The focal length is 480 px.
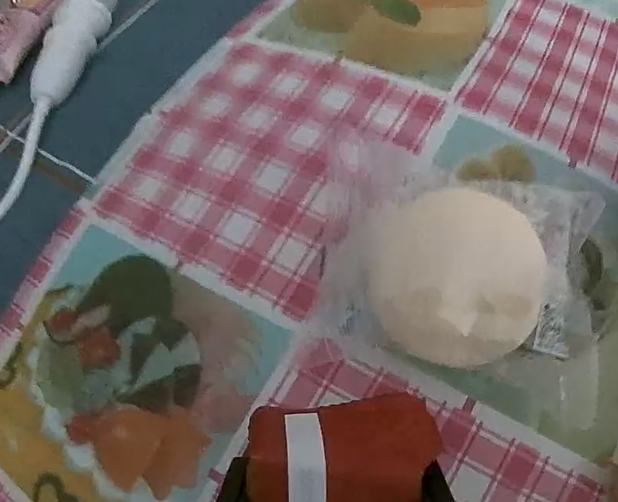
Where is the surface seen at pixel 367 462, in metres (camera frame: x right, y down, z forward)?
(0.012, 0.042, 0.089)

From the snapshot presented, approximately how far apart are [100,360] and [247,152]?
4.18 inches

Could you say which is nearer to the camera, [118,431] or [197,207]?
[118,431]

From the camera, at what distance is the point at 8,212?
0.713 ft

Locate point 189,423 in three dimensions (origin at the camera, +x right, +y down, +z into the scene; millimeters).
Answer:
(-42, 59, 155)

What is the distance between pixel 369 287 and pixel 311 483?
65 millimetres

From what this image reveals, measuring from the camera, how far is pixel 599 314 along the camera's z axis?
152 millimetres

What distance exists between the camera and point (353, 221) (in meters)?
0.18

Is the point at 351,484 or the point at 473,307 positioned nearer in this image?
the point at 351,484

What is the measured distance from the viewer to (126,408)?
0.16m

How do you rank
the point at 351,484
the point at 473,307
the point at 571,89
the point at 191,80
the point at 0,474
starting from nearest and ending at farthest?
the point at 351,484, the point at 473,307, the point at 0,474, the point at 571,89, the point at 191,80

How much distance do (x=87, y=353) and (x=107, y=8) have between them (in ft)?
0.76

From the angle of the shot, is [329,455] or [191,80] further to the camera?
[191,80]

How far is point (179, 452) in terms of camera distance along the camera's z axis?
0.493 ft

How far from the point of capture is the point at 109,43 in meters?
0.27

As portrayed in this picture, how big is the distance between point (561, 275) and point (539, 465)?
64 millimetres

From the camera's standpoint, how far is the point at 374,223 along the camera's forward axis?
0.459 ft

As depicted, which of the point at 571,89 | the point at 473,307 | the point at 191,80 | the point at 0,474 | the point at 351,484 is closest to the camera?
the point at 351,484

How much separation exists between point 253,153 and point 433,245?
10.4 cm

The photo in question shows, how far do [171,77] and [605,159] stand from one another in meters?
0.22

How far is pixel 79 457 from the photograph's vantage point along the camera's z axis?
0.504ft

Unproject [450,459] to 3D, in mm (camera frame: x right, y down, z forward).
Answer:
(46, 65, 137)

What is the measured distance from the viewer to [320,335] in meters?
0.16
